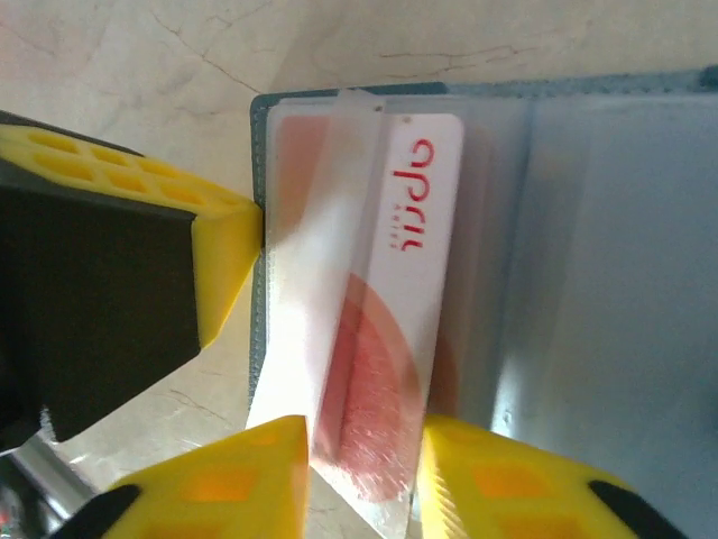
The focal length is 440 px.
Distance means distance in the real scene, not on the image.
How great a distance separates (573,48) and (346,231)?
5.5cm

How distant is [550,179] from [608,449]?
5.6cm

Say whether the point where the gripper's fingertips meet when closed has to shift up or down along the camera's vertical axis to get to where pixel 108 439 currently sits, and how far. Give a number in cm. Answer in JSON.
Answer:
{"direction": "down", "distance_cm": 5.0}

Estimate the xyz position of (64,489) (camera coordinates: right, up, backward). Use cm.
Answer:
(-17.7, -13.4, -26.8)

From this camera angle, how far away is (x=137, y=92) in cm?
15.6

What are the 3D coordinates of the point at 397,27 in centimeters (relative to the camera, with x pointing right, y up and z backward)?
(1.0, 5.5, -9.8)

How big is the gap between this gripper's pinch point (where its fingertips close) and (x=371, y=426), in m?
0.006

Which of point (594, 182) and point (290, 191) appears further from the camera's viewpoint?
point (290, 191)

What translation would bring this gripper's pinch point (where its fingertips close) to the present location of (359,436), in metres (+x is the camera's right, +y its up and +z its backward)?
(0.000, -0.003, -0.008)

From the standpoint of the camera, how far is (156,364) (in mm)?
100

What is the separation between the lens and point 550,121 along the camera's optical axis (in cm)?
8.4

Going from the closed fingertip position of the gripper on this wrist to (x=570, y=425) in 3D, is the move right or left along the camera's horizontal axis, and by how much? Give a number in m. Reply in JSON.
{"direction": "right", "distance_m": 0.044}

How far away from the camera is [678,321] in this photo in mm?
79

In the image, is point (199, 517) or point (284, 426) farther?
point (284, 426)

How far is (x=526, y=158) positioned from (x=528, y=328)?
3.5cm

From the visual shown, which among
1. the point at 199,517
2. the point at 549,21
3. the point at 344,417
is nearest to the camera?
the point at 199,517

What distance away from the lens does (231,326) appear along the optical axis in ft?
0.493

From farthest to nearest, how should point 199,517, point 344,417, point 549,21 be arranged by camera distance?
point 344,417 > point 549,21 > point 199,517

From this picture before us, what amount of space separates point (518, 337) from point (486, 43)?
0.061 metres

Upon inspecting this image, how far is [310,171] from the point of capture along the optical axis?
4.04 inches

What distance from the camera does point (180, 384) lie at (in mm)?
174

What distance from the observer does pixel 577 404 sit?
0.298 feet

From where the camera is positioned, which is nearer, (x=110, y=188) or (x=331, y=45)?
(x=110, y=188)

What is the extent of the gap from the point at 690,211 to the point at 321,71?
0.086 meters

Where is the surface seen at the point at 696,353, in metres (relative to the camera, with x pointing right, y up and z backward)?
(0.061, -0.015, -0.078)

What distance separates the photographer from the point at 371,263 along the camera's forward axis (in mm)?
93

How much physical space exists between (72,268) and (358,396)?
0.063 meters
